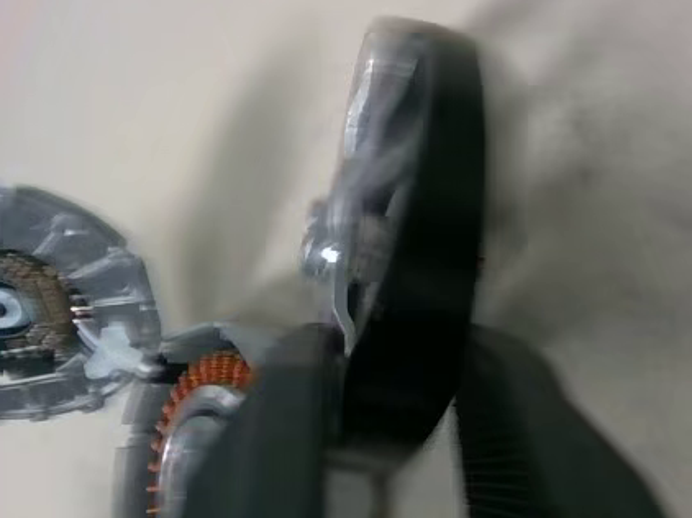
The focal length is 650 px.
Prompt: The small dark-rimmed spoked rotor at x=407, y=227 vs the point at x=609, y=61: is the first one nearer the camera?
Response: Yes

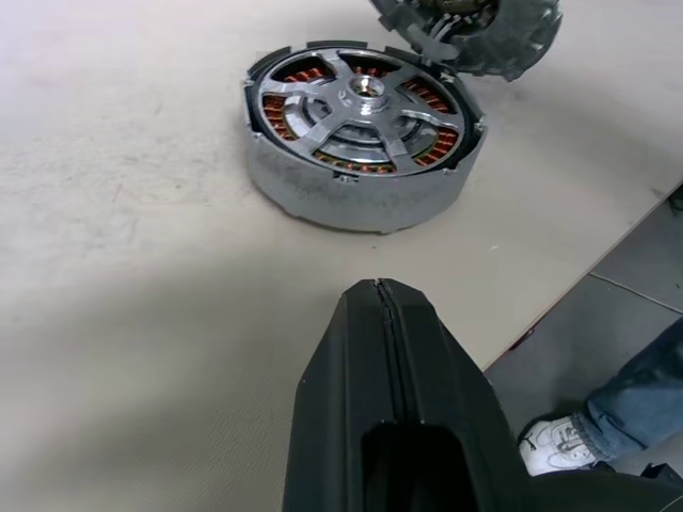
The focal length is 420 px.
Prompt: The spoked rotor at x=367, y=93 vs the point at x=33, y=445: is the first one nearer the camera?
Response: No

